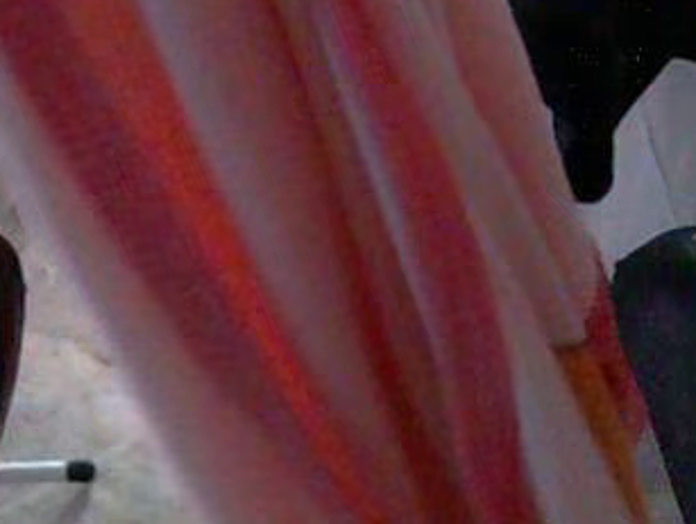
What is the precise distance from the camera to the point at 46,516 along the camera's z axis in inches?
42.47

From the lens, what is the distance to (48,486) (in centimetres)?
111.1

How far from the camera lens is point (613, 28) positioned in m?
0.505

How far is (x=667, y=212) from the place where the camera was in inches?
34.02

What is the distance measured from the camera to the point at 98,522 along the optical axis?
3.421ft

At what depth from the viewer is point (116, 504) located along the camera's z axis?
3.449 feet
